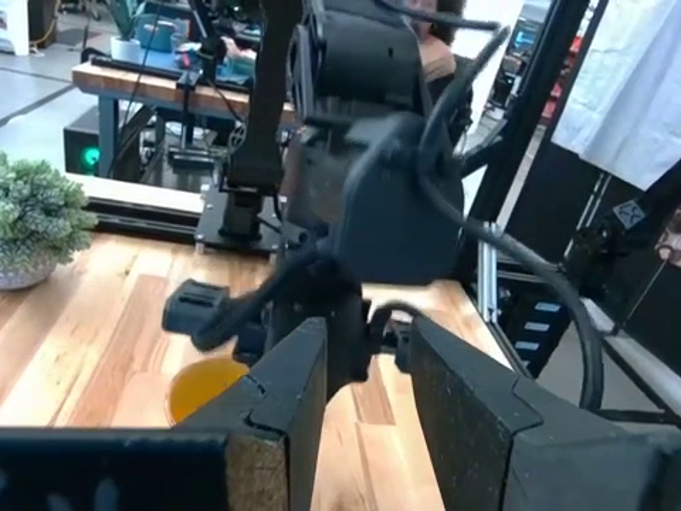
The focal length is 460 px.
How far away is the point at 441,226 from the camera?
0.692ft

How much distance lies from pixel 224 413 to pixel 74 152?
2473 mm

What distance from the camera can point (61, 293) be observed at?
20.35 inches

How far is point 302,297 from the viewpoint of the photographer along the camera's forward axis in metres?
0.249

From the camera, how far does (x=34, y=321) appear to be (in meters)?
0.468

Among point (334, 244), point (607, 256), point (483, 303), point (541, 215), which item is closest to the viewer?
point (334, 244)

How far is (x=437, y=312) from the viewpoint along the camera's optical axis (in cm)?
67.0

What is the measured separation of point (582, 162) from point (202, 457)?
3229 millimetres

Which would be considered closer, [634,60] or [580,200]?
[634,60]

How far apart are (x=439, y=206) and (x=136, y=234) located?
0.569 m

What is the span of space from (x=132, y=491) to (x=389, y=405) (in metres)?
0.476

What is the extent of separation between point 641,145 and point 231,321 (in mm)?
2830

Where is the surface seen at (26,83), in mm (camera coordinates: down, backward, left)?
(-1634, -4268, 2979)

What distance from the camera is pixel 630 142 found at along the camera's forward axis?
253.2 centimetres

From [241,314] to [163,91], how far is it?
62.00 inches

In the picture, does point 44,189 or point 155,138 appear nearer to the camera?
point 44,189

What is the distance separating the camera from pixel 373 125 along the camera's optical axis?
21.2 cm

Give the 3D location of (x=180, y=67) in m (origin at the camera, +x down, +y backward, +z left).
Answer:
(-0.731, -1.773, 0.621)

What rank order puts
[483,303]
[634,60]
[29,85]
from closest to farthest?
[483,303] → [634,60] → [29,85]

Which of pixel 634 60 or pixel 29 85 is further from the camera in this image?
pixel 29 85

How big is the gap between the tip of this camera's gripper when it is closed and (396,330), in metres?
0.199

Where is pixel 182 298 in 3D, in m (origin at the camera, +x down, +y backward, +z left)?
(0.027, -0.286, 0.099)

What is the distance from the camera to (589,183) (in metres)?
2.779

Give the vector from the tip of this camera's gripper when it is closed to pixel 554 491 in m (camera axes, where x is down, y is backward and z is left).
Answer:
(0.007, 0.058, -0.016)

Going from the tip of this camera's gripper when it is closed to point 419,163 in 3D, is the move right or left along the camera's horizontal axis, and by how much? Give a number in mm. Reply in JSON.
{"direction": "right", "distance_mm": 26}

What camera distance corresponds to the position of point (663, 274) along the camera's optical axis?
93.80 inches

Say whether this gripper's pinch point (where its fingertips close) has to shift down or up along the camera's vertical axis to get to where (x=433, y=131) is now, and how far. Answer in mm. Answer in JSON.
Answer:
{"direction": "up", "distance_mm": 73}
